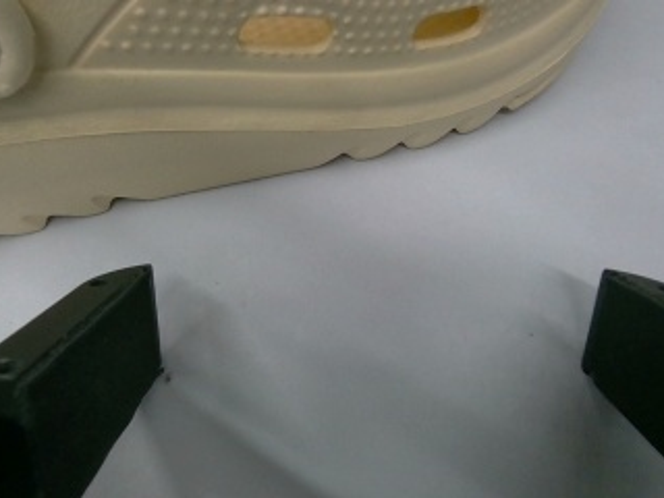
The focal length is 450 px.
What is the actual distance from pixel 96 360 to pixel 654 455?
103 mm

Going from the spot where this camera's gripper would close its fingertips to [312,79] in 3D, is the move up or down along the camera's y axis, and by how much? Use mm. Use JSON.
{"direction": "up", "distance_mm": 49}

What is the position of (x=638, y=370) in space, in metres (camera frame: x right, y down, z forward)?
(0.053, 0.021, 0.079)

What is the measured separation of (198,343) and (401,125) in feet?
0.27

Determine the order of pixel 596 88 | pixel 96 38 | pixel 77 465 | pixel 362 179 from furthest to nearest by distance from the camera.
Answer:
pixel 596 88 > pixel 362 179 > pixel 96 38 > pixel 77 465

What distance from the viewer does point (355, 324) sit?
0.12 metres

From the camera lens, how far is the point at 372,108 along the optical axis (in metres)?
0.13

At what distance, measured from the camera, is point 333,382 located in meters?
0.11

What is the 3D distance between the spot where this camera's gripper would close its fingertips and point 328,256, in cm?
2.0

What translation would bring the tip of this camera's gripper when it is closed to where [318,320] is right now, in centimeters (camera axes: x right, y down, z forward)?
(-1.1, 1.3, 0.9)

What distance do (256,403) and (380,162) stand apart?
0.08m

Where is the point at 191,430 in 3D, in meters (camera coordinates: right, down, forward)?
(-0.034, 0.044, 0.108)

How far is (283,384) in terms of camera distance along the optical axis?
11.3cm

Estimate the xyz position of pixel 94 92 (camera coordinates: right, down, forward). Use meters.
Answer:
(-0.052, -0.035, 0.098)

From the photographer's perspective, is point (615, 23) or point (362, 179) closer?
point (362, 179)

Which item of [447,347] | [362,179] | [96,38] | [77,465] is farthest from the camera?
[362,179]

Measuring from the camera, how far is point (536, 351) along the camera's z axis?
4.63 inches

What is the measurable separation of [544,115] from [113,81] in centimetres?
13.6

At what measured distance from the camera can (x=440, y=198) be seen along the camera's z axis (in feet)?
0.46

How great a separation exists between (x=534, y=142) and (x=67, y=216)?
151 millimetres

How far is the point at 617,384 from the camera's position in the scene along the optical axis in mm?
84

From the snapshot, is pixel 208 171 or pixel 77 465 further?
pixel 208 171

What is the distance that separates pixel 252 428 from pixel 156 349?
3.1cm

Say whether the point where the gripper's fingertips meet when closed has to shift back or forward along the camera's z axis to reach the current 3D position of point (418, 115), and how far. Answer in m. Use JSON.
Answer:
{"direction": "forward", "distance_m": 0.020}

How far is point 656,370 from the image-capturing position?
7.5cm

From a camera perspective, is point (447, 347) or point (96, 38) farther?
point (447, 347)

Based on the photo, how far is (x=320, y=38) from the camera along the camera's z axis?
10.9 centimetres
